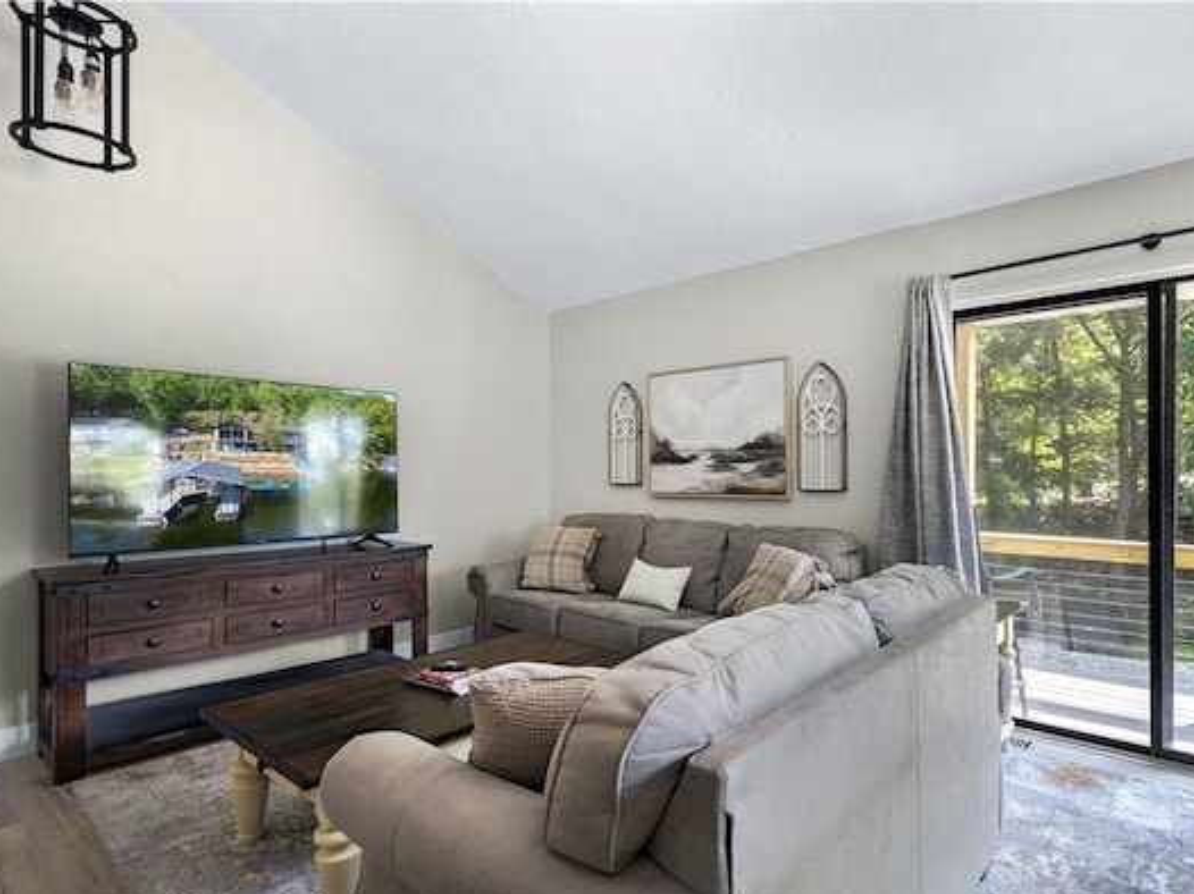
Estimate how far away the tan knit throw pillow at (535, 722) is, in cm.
130.1
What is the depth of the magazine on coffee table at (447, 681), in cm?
248.2
